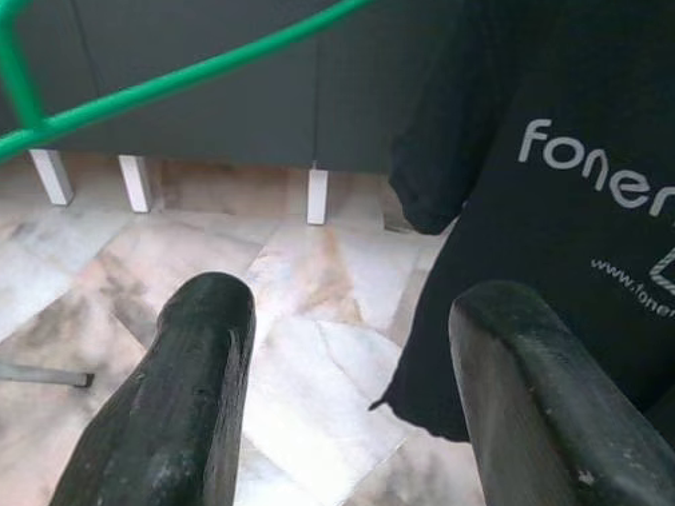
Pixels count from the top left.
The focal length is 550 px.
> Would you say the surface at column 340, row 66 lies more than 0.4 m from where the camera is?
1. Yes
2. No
1
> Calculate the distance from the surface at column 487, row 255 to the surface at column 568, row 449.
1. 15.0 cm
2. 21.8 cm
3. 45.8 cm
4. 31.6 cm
3
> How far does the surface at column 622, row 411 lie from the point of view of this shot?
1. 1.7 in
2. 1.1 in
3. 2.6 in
3
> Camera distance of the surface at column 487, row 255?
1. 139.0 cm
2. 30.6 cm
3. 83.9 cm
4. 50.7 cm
4
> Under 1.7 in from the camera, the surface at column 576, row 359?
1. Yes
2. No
2
